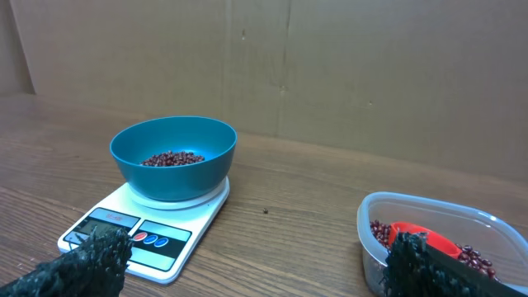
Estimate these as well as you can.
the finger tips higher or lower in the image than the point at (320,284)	higher
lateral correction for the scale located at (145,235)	left
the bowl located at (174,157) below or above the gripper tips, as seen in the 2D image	above
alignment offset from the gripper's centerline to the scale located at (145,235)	left: 139 millimeters / down: 155 millimeters
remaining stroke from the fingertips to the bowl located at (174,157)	303 millimeters
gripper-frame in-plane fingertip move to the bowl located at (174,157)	left: 139 millimeters / down: 117 millimeters
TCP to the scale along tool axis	171 millimeters
